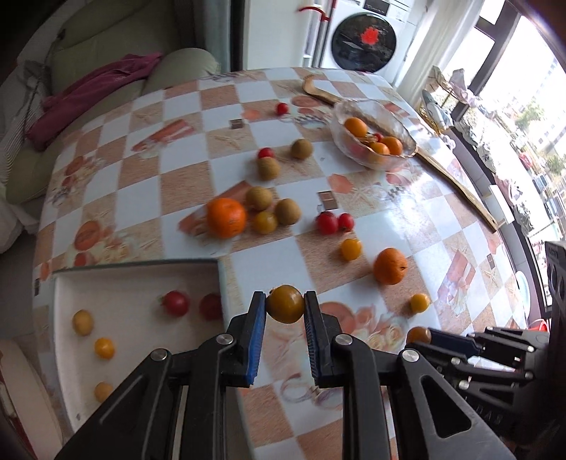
Where along the depth axis is the red cherry tomato at pixel (175, 302), counting from the camera? In meters, please. Round it. Reply in plain English. Answer: The red cherry tomato at pixel (175, 302) appears at a camera distance of 0.16 meters.
Do you know how wide the orange at pixel (225, 213) is? In meters, please. Round it. Reply in plain English. Answer: For the orange at pixel (225, 213), the width is 0.04 meters.
What's the 3D distance the orange at pixel (225, 213) to the red cherry tomato at pixel (175, 302)? In meters, please. Round it. Reply in plain English. Answer: The straight-line distance between the orange at pixel (225, 213) and the red cherry tomato at pixel (175, 302) is 0.09 meters.
